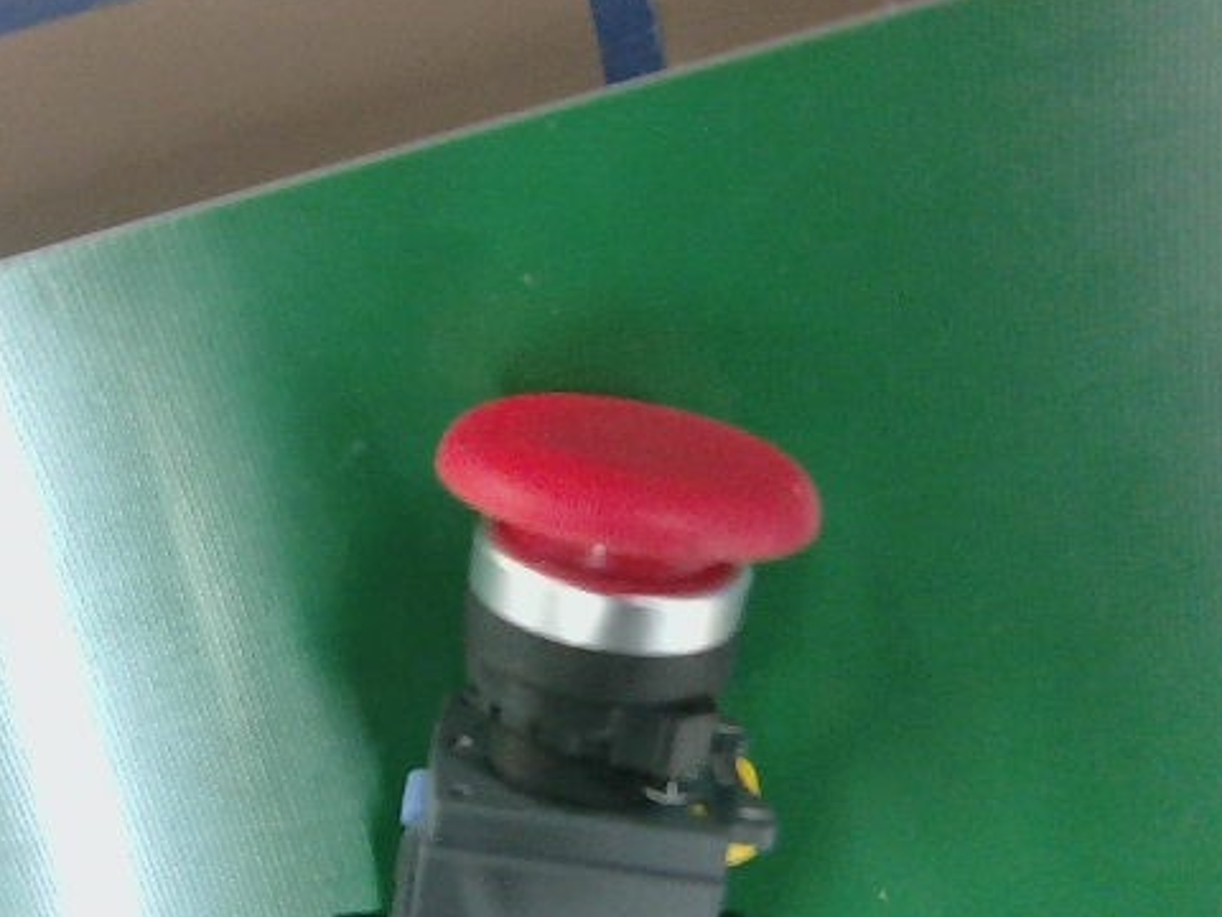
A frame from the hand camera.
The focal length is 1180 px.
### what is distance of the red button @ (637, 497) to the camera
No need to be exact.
5 inches.

